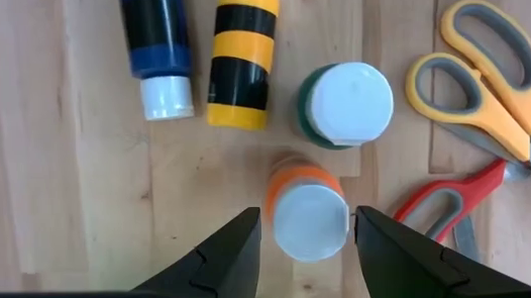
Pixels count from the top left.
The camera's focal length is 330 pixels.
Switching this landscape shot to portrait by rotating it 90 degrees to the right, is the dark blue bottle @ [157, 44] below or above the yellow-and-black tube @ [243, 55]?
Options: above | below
above

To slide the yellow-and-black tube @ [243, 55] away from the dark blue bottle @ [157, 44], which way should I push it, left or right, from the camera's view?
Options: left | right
right

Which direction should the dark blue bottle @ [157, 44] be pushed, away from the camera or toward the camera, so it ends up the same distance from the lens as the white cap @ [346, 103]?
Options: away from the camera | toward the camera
toward the camera

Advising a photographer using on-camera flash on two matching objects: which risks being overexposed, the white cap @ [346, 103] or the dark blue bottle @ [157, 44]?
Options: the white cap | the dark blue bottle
the white cap

